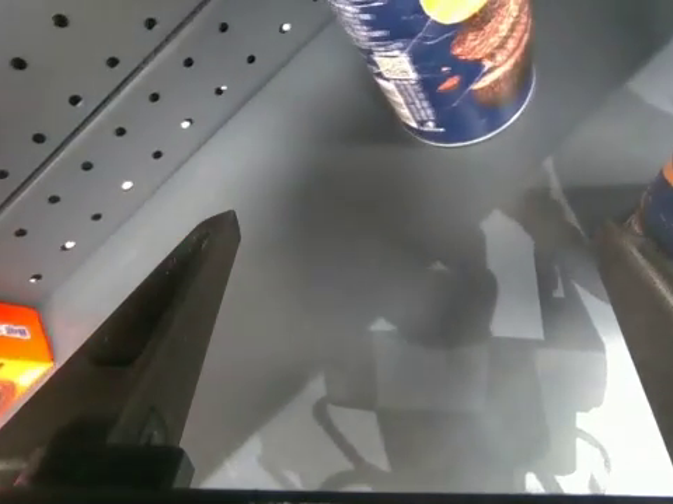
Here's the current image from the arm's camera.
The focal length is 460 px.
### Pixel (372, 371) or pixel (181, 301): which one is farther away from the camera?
pixel (372, 371)

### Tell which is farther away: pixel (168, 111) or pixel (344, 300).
pixel (168, 111)

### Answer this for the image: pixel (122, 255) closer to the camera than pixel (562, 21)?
no

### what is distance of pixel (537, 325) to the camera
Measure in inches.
approx. 6.8 in

